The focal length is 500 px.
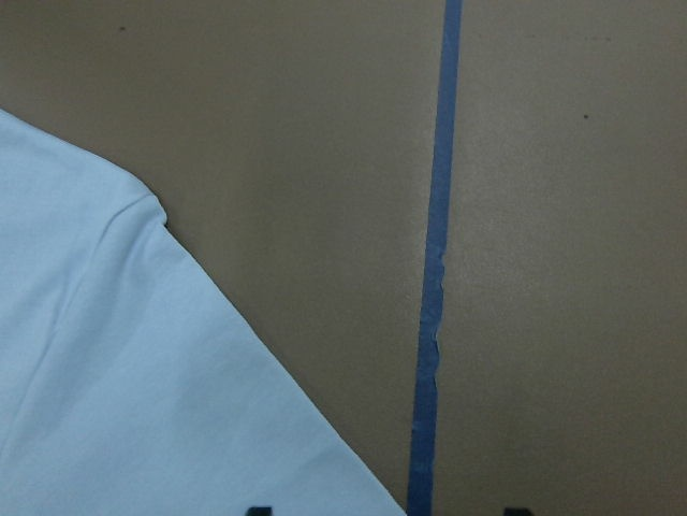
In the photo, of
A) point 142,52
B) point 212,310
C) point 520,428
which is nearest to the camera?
point 520,428

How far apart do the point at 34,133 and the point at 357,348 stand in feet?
0.765

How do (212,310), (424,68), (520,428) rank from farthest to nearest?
(424,68) > (212,310) > (520,428)

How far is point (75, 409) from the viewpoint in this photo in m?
0.229

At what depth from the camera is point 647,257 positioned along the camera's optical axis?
0.237 metres

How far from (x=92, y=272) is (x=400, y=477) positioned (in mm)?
179

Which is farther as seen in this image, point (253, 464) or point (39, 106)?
point (39, 106)

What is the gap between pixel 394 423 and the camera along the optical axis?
21.6 centimetres

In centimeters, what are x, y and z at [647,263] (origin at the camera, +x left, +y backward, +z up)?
(-14.4, -23.5, -0.4)

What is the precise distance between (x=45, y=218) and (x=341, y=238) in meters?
0.164

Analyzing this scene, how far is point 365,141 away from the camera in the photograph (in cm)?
27.7

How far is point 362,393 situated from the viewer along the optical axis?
8.74 inches

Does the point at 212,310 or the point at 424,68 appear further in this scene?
the point at 424,68

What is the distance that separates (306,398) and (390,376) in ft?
0.127

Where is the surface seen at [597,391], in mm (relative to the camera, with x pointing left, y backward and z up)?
(-109, -214, -58)

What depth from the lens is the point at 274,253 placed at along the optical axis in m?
0.254

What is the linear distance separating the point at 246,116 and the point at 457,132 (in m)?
0.122

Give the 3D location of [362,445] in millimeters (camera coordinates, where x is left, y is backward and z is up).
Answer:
(-7, -213, -81)

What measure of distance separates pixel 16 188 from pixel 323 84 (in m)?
0.187

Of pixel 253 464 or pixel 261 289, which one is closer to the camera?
pixel 253 464

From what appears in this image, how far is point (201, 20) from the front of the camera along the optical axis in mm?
326

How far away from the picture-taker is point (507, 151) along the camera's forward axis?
0.267m

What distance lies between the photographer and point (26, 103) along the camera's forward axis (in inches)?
12.21
